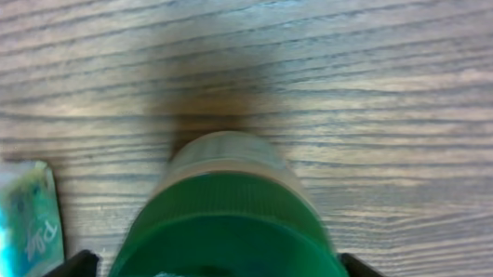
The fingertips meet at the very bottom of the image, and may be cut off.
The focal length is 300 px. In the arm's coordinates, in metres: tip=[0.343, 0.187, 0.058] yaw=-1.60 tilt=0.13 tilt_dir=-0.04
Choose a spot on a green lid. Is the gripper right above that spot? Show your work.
Green lid: pixel (227, 223)
Spot straight below the gripper: (222, 267)
Error right in the picture ~ 0.001 m
Error up in the picture ~ 0.027 m
Picture right, in the arm's axes = (cos(yaw), sin(yaw)) = (cos(-1.60), sin(-1.60)) = (-0.029, -1.000)
Picture up, in the arm's axes = (-sin(yaw), cos(yaw)) = (1.000, -0.029)
Move = error right * picture right + error up * picture up = 0.001 * (-0.029, -1.000) + 0.027 * (1.000, -0.029) = (0.027, -0.002) m
Target = tip + move = (0.343, 0.187) + (0.027, -0.002) = (0.370, 0.185) m
Distance to move = sqrt(0.027**2 + (-0.002)**2) = 0.027 m
Lined up (within 0.02 m)? 0.027 >= 0.02, so no
